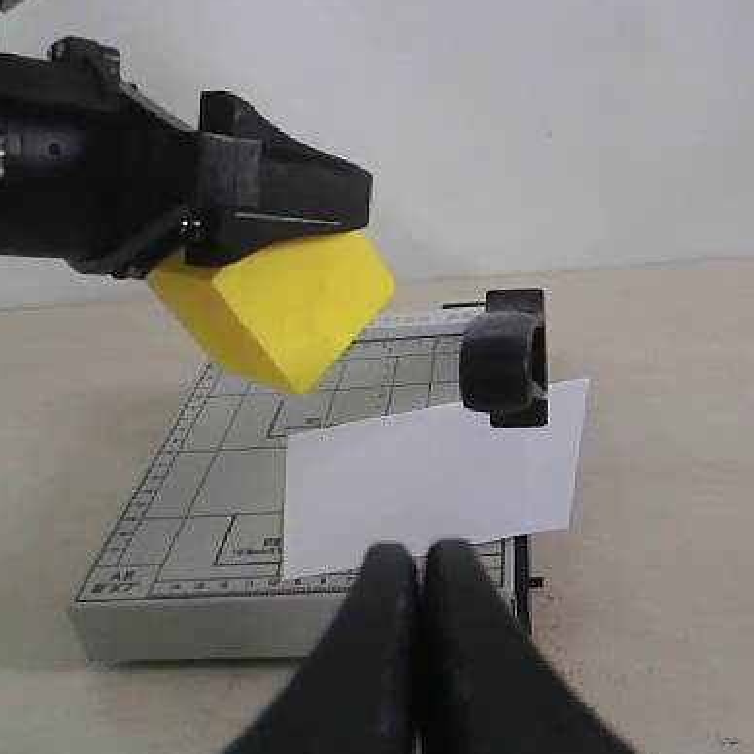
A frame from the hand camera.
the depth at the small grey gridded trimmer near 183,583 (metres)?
0.386 metres.
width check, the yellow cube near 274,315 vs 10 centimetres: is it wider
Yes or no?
No.
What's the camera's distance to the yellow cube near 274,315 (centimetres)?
31.7 centimetres.
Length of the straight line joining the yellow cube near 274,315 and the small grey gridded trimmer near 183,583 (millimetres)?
135 millimetres.
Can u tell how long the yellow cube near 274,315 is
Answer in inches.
2.7 inches.
